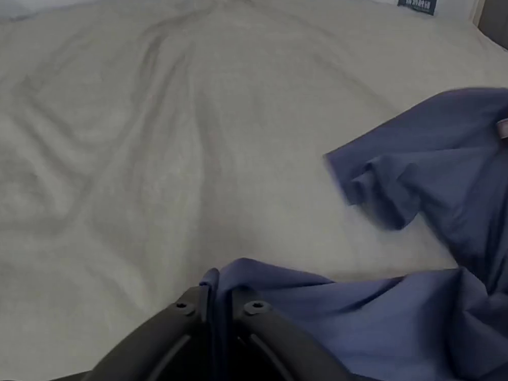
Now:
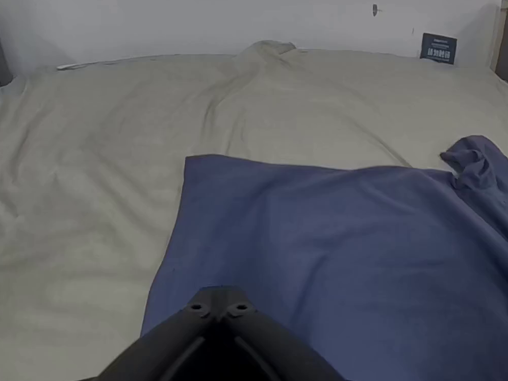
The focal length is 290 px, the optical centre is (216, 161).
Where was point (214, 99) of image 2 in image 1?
[163, 35]
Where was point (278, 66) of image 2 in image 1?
[239, 3]
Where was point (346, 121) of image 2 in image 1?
[308, 57]
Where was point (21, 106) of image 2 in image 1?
out of view
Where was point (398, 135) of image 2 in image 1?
[366, 75]
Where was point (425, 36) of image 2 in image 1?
out of view
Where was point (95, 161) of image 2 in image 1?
[27, 106]
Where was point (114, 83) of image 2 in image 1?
[63, 27]
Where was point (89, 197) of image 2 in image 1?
[15, 143]
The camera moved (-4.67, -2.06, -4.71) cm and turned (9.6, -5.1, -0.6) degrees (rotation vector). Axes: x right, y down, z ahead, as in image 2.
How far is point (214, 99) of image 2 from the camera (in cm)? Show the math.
Same point in image 1: (163, 35)
Lens distortion: too large to triangulate
Estimated depth ≈ 59.2 cm
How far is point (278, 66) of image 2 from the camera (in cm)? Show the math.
Same point in image 1: (239, 3)
Lens distortion: too large to triangulate
Estimated depth ≈ 74.9 cm
